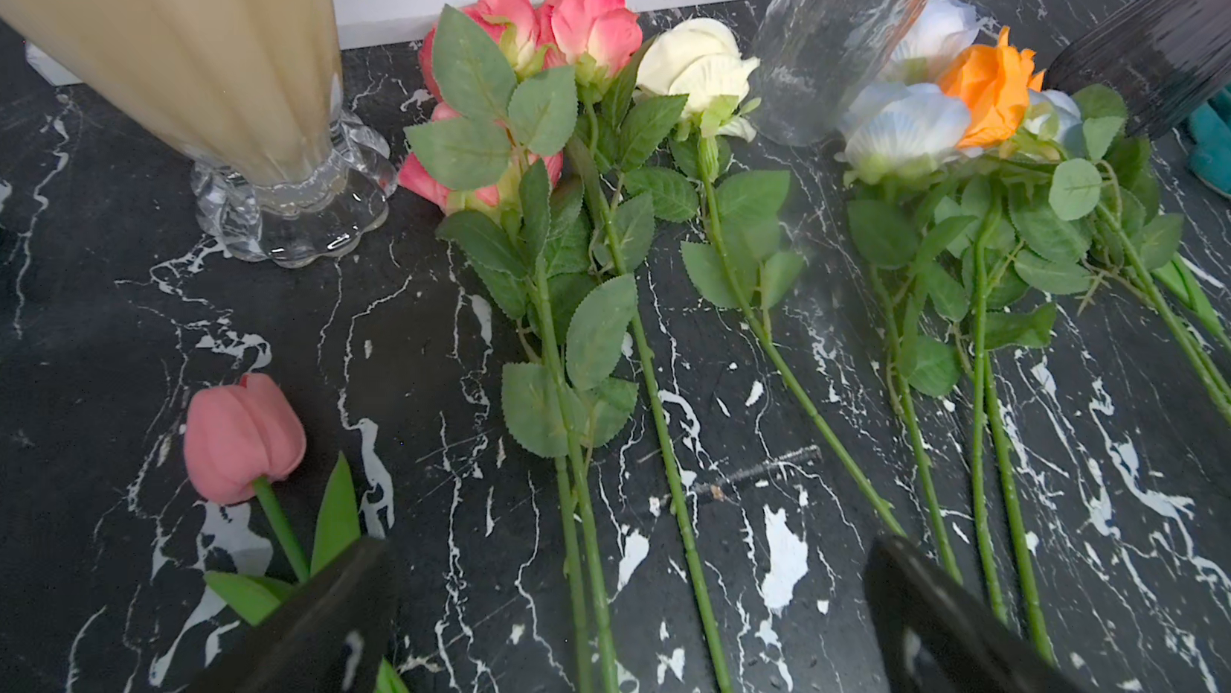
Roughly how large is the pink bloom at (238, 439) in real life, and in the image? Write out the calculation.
Physical size ≈ 3.8 cm
Endpoints: (209, 388), (259, 476)
Size in pixels = √((259 − 209)² + (476 − 388)²) = 101 px
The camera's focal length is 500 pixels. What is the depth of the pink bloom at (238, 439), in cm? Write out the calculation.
Depth = focal length × physical size / size in pixels = 500 × 3.8 / 101 = 18.8 cm
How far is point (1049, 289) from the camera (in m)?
0.320
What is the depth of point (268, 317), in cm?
23.4
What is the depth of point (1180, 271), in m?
0.369
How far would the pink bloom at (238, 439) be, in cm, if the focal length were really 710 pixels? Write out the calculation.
Depth = focal length × physical size / size in pixels = 710 × 3.8 / 101 = 26.7 cm
